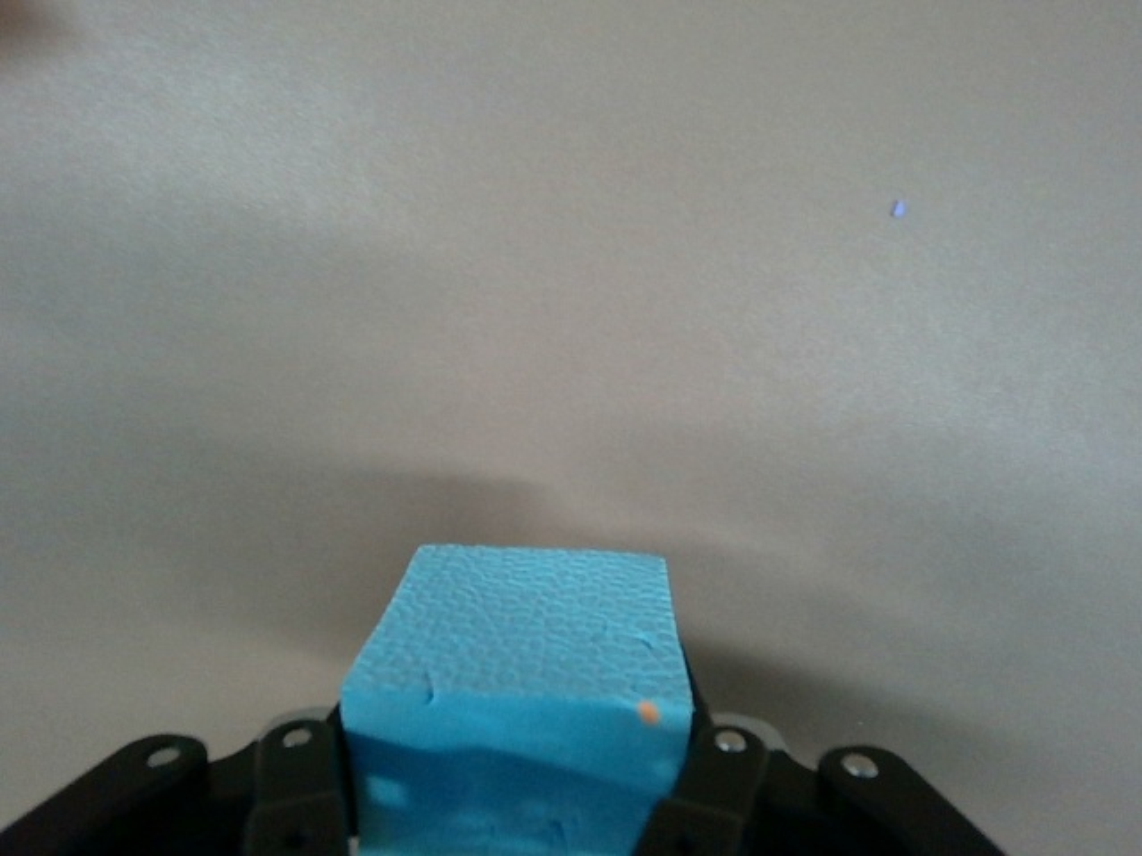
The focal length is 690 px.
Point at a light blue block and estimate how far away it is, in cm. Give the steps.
Location: (518, 703)
Endpoints: (341, 700), (691, 700)
Size in pixels = 691 − 341 = 350 px
True size ≈ 5.7 cm
Depth = focal length × true size ÷ size in pixels = 690 × 5.7 ÷ 350 = 11.2 cm
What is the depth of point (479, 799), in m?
0.113
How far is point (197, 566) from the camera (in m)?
0.241
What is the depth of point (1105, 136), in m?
0.219
